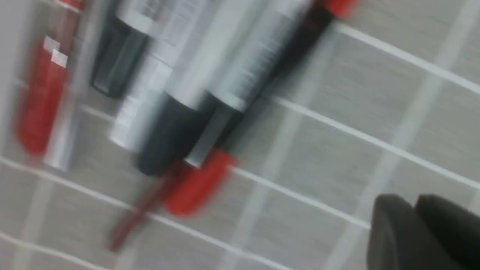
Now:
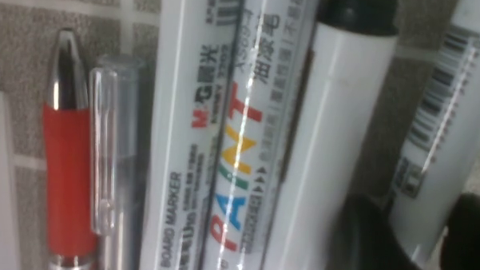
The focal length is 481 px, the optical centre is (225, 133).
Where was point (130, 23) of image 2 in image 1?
out of view
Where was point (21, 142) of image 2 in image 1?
out of view
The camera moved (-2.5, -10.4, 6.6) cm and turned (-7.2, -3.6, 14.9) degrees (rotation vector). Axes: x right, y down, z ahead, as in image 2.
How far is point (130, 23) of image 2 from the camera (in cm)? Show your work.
In image 1: out of view, so can't triangulate
Depth ≈ 11.1 cm
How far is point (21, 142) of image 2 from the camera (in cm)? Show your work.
In image 1: out of view, so can't triangulate
Depth ≈ 12.4 cm
